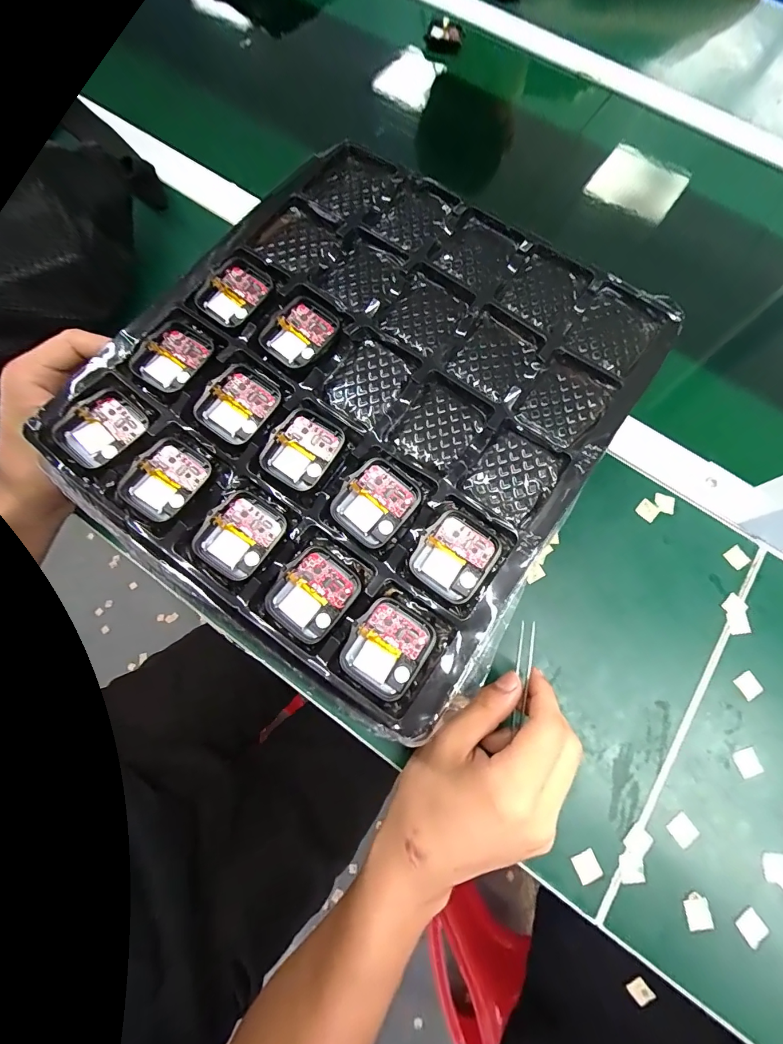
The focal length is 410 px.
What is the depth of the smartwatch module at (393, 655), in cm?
20.4
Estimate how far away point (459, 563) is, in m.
0.21
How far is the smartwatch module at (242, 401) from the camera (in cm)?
23.3
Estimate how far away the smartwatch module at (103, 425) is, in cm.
22.6
